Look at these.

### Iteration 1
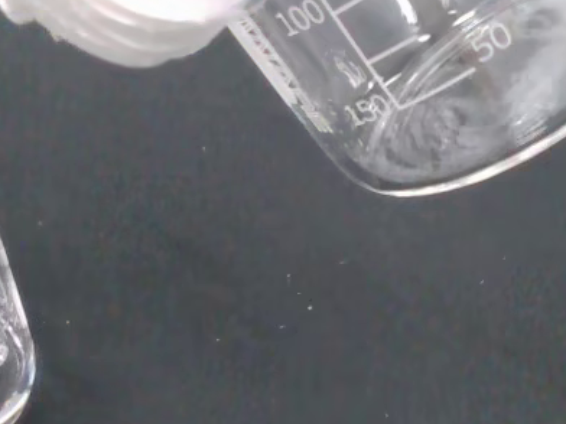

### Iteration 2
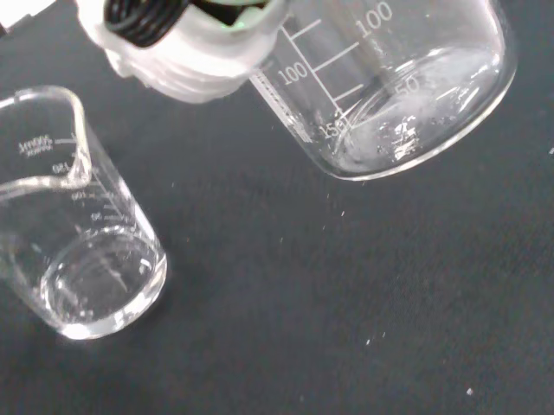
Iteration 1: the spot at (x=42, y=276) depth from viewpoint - 31.1 cm
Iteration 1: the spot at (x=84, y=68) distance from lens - 38.9 cm
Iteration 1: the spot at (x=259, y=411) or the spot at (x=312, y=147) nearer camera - the spot at (x=259, y=411)
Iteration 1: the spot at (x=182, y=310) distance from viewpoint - 30.4 cm
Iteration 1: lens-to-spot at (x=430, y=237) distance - 33.5 cm
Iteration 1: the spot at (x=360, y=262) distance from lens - 32.4 cm
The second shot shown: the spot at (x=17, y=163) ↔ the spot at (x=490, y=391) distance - 22.3 cm
